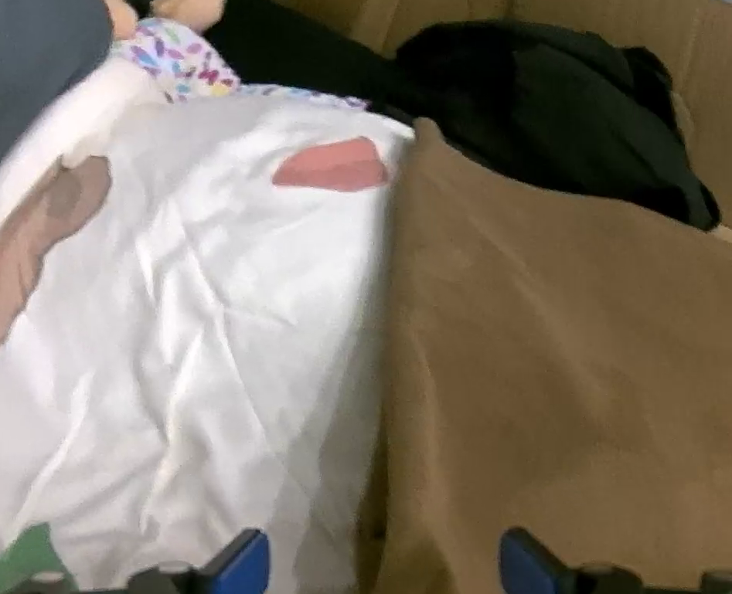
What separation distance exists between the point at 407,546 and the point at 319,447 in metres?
0.067

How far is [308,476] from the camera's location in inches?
8.96

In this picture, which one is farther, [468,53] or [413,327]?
[468,53]

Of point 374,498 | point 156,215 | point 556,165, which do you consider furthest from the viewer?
point 556,165

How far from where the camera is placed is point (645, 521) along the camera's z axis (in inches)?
8.21

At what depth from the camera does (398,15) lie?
529 mm

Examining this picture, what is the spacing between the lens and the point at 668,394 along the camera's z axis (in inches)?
10.65

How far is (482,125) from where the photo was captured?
42.5 centimetres

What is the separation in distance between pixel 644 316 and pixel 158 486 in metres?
0.285

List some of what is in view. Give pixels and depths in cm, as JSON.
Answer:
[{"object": "white printed bedsheet", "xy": [141, 324], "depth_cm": 26.8}, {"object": "brown garment", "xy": [658, 354], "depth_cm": 29.4}]

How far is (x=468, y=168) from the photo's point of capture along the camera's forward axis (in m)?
0.373

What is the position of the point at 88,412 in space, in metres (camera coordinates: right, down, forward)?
(-0.134, 0.050, 0.245)

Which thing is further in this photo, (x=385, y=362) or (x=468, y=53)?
(x=468, y=53)

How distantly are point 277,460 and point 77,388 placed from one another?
110 millimetres

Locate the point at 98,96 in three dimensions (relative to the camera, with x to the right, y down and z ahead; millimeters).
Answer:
(-182, -146, 345)

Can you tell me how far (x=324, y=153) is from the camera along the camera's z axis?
13.64 inches

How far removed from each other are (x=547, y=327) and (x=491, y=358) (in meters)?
0.050

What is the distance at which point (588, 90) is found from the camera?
0.392 meters
